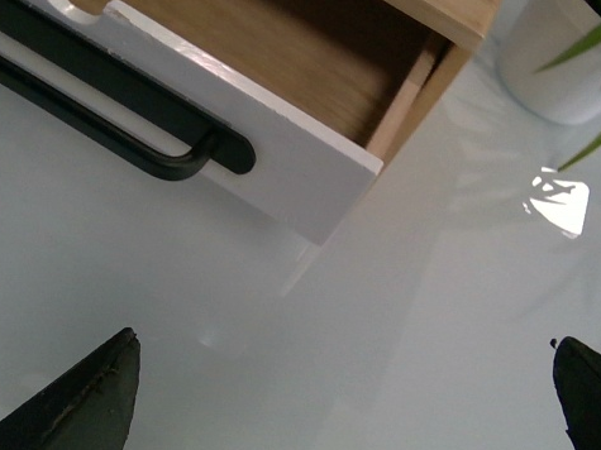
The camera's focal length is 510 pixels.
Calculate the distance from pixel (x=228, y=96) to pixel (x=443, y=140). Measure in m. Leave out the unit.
0.366
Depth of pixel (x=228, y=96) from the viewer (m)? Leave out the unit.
0.226
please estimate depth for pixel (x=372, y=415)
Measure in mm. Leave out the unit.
379
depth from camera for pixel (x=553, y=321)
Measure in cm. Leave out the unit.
47.0
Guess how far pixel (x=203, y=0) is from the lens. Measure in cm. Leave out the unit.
33.2
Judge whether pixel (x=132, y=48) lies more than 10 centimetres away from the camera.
Yes.
